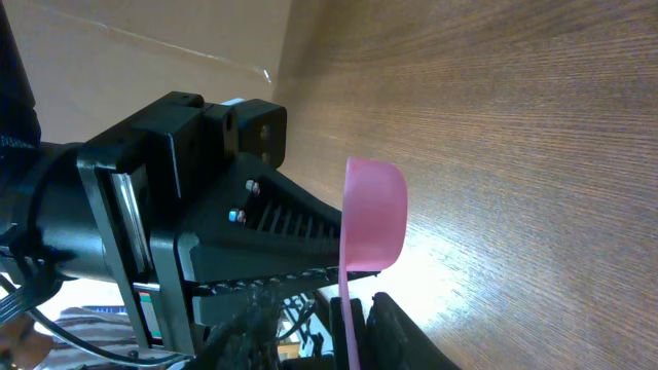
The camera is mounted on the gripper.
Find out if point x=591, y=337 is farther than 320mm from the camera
No.

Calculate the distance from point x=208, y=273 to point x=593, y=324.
About 210mm.

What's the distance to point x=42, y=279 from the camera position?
About 130mm.

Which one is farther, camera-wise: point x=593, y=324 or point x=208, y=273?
Point x=593, y=324.

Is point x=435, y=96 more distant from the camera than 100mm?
Yes.

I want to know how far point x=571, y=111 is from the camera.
About 210mm.

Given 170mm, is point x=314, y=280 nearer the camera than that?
Yes.

